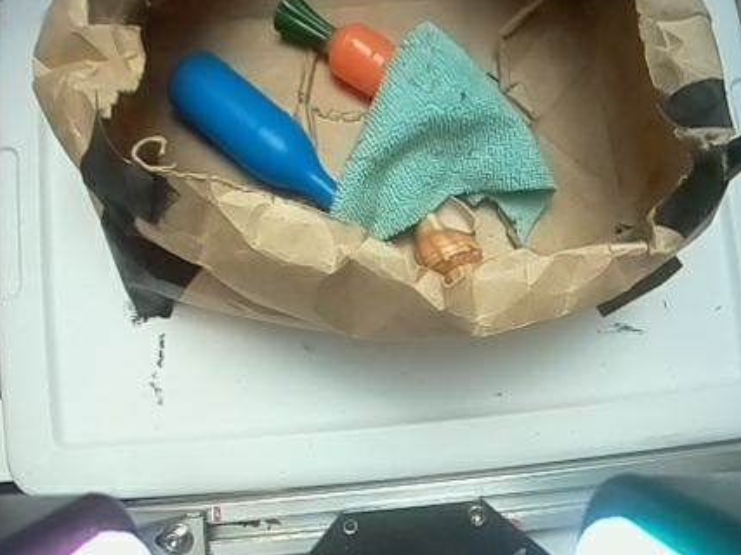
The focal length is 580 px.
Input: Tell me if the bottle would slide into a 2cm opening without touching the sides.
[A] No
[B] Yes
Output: A
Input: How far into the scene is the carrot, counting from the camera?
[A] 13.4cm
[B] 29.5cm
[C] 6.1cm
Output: B
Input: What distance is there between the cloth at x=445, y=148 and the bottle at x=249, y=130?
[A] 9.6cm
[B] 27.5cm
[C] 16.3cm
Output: A
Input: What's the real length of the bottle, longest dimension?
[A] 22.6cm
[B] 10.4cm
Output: B
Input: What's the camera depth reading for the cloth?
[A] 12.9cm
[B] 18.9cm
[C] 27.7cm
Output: C
